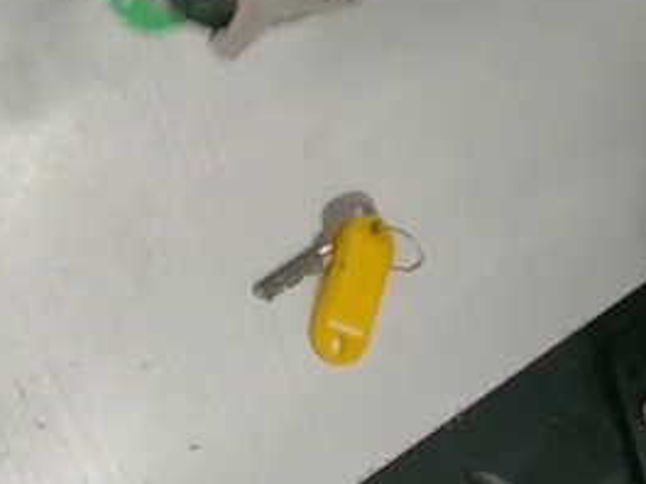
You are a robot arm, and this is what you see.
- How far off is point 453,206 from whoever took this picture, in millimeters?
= 350
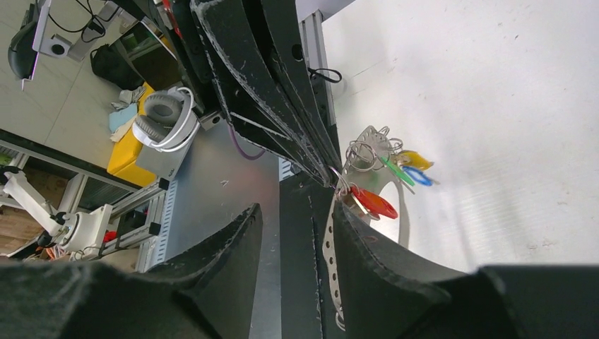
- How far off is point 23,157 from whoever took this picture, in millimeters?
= 2075
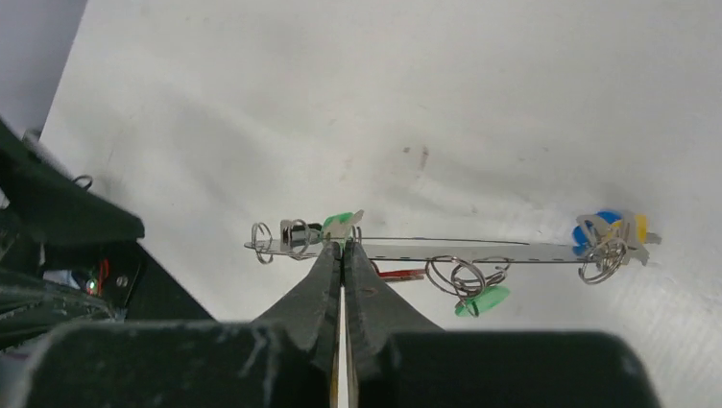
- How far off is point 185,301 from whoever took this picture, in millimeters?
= 438
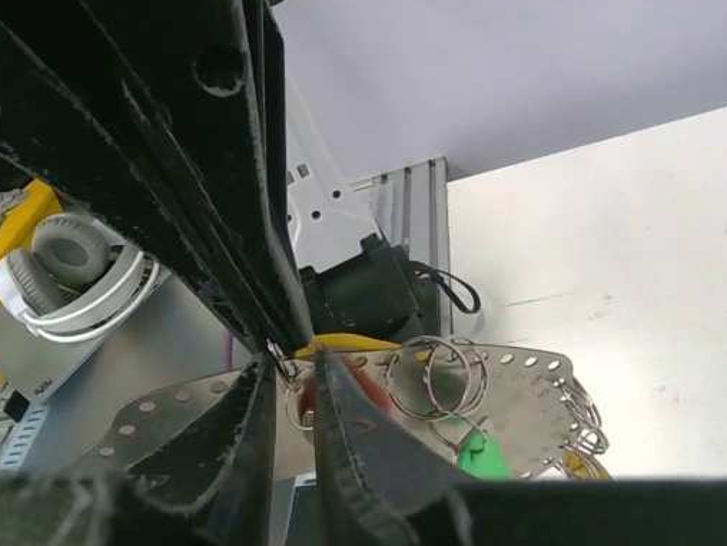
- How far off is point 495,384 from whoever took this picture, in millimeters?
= 183
